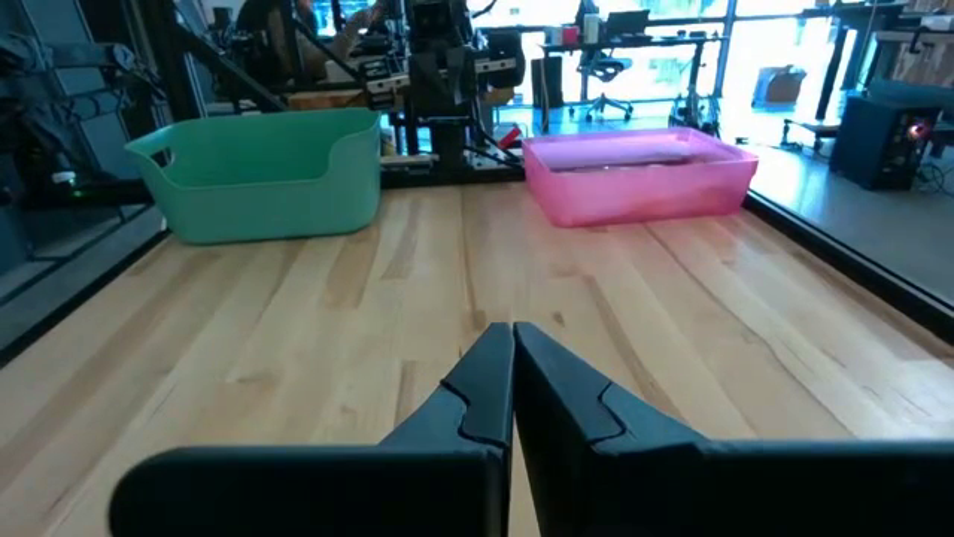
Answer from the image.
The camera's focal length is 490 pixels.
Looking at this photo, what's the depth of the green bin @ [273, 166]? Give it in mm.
685 millimetres.
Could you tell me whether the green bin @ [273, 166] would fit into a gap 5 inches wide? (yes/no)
No.
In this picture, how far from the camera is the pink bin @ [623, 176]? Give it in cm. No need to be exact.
54 centimetres.
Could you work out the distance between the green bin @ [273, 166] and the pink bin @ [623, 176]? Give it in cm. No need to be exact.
48 centimetres.
